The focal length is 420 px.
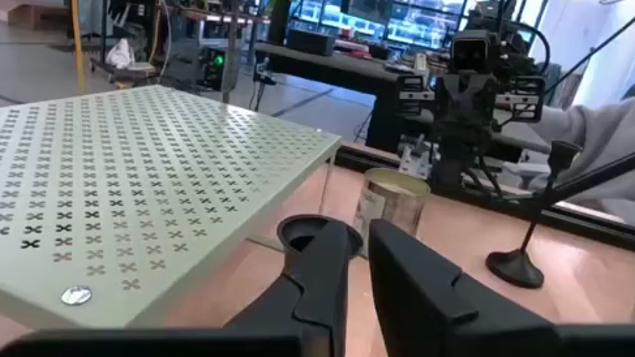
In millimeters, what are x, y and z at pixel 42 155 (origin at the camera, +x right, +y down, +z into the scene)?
(-163, -13, 246)

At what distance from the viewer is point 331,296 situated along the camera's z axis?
0.067 meters

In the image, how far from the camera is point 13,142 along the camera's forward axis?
0.836 ft

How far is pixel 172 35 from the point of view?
4.083 meters

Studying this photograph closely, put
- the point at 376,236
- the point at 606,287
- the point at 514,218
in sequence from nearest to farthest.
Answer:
the point at 376,236 < the point at 606,287 < the point at 514,218

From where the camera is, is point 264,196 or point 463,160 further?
point 463,160

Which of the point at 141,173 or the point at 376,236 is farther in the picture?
the point at 141,173

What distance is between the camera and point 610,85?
4.637 meters

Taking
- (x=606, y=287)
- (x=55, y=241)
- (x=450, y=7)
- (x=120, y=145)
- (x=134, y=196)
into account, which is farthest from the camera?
(x=450, y=7)

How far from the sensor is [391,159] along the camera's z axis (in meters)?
0.819

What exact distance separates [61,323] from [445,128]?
65.4cm

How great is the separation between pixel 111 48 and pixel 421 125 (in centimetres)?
453.8

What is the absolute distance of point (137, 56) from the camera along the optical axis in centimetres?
442.7

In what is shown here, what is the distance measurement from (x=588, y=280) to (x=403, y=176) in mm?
283

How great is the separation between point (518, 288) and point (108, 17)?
484.7 centimetres

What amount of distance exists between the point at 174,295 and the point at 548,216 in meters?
0.688

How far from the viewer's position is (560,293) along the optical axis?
499 millimetres

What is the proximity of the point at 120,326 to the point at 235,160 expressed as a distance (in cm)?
17.3

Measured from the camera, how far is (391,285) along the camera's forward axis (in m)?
0.085

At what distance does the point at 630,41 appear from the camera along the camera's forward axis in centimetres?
448.4

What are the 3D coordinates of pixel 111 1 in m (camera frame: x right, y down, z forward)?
(-2.072, -1.775, 4.129)

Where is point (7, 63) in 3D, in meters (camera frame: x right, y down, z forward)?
(-2.946, -1.094, 3.902)

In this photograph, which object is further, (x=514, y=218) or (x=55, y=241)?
(x=514, y=218)
